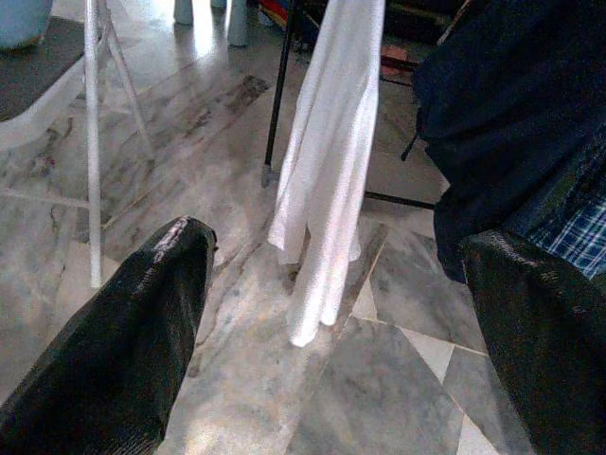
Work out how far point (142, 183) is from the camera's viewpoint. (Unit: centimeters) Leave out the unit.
103.0
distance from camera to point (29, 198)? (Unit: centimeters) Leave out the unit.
93.0
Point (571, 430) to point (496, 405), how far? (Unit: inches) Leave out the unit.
36.2
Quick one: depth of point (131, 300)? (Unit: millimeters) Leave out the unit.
63
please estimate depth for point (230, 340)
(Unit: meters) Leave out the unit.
0.810
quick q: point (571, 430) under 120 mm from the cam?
Yes.
